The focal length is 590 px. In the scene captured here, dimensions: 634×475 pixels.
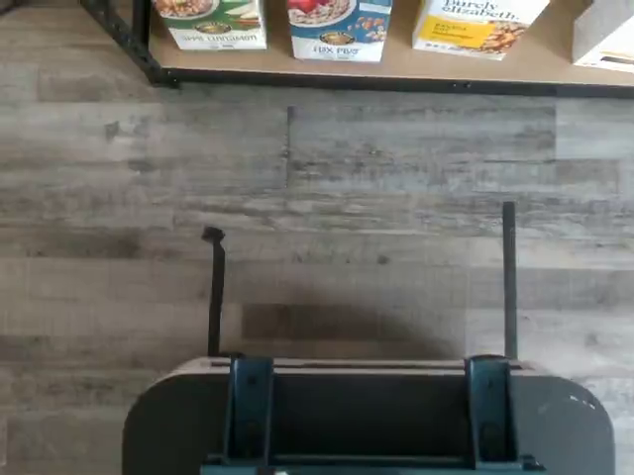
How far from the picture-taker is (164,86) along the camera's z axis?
95.5cm

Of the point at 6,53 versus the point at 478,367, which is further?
the point at 6,53

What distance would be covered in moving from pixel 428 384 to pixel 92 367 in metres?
0.584

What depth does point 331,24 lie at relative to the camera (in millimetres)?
757

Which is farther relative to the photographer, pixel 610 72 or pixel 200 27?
pixel 610 72

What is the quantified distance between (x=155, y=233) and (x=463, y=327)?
510 mm

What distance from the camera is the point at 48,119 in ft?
3.149

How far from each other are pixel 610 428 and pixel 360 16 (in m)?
0.545

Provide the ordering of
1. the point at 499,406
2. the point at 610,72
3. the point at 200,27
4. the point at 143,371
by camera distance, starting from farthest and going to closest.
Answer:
1. the point at 143,371
2. the point at 610,72
3. the point at 200,27
4. the point at 499,406

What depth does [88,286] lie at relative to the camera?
95.3 centimetres

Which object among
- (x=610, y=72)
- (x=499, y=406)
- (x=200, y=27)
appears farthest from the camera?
(x=610, y=72)

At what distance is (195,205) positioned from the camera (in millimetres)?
951

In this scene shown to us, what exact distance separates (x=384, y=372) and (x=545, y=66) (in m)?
0.534

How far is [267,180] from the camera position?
949 mm

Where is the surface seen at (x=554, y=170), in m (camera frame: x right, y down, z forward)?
(0.360, -0.122, 0.944)

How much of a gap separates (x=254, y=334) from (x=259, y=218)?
0.186 meters

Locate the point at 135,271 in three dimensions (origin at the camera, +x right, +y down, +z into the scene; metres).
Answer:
(-0.302, 0.037, 0.952)

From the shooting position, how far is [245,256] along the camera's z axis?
0.948m

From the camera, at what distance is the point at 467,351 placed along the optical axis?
938mm

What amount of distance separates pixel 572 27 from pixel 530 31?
0.199 ft

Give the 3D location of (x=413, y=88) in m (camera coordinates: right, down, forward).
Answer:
(0.136, -0.247, 0.926)

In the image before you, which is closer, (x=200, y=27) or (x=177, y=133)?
(x=200, y=27)

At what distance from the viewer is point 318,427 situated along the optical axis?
2.002 ft
